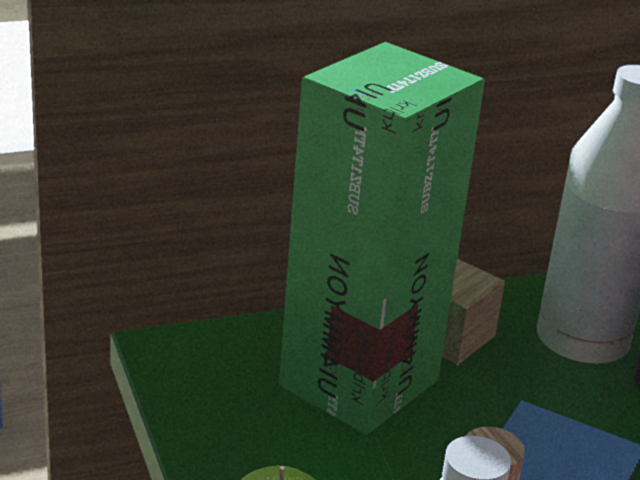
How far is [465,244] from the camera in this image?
4.134 feet

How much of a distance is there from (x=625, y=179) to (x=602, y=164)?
17 millimetres

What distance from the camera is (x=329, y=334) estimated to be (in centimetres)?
78.5

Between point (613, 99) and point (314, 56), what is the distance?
31.7cm

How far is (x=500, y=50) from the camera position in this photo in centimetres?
115.6

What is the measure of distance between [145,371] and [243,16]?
1.145 feet

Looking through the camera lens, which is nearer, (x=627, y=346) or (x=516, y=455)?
(x=516, y=455)

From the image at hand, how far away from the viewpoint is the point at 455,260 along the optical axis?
801mm

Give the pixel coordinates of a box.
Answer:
(375,230)

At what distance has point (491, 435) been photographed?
698mm

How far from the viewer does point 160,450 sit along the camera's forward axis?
77.1 cm

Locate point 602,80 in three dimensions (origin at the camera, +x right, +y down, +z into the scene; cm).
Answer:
(26.7, -15.1, 121.3)

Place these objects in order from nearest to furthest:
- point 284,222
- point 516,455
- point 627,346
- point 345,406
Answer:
point 516,455, point 345,406, point 627,346, point 284,222

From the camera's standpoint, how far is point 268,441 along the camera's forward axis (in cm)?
78.5

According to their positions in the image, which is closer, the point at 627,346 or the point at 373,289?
the point at 373,289

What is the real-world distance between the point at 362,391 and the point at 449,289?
0.087 meters

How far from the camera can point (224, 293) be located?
119.1cm

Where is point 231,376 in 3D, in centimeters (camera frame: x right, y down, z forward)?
(-5.8, 8.9, 83.8)
